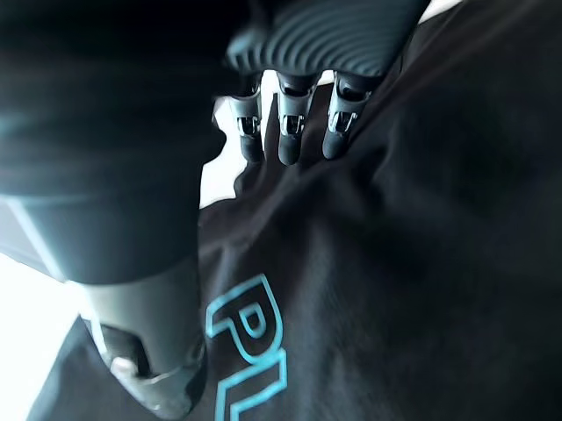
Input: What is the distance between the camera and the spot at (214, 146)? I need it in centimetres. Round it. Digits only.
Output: 6
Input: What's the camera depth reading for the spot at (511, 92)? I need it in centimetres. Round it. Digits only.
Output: 13
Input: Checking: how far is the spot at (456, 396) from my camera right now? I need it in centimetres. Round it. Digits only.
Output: 9
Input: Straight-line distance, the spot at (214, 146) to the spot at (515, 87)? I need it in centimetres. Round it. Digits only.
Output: 15
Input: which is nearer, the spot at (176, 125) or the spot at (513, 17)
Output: spot at (176, 125)
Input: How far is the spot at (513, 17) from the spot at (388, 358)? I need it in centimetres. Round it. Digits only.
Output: 18
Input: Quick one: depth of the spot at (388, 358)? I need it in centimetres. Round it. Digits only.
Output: 10
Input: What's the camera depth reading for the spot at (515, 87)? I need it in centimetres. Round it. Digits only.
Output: 13
